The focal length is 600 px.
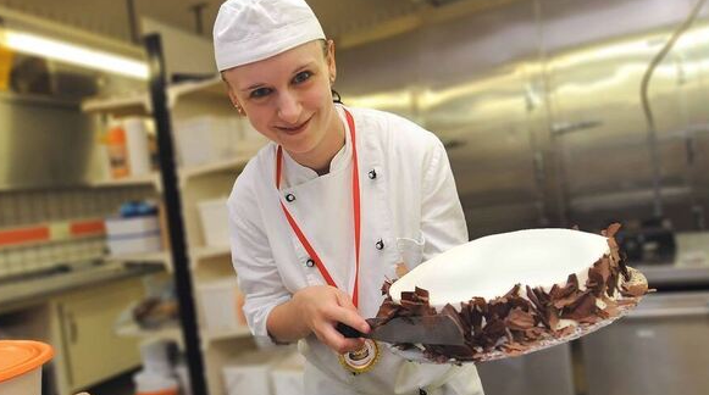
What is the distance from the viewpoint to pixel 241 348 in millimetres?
2633

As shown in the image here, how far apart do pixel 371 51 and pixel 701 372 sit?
1.48 meters

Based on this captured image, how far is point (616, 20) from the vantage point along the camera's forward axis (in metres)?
3.07

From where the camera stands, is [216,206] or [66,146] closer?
[216,206]

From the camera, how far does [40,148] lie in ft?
12.7

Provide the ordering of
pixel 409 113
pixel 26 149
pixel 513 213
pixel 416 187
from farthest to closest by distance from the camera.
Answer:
pixel 26 149
pixel 409 113
pixel 513 213
pixel 416 187

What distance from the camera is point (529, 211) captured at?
2.78 meters

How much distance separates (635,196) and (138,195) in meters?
3.54

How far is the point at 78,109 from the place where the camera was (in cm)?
415

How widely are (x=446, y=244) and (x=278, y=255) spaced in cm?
29

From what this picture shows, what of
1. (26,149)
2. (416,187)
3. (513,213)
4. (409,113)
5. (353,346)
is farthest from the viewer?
(26,149)

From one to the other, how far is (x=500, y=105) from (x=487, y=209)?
6.04 ft

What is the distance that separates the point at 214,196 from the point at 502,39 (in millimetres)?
1744

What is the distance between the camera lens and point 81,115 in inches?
165

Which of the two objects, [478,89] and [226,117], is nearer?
[226,117]

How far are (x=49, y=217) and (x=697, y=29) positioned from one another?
4.01 m

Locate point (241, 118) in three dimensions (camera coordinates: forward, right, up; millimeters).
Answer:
(2418, -459, 318)

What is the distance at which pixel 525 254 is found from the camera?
0.80m

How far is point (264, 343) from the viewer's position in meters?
1.10

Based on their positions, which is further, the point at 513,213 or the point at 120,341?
the point at 120,341

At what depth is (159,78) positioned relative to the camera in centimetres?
232

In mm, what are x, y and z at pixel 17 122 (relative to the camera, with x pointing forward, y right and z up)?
(3713, -2092, 466)

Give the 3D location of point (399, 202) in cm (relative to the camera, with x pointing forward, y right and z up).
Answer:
(101, 8, -1)
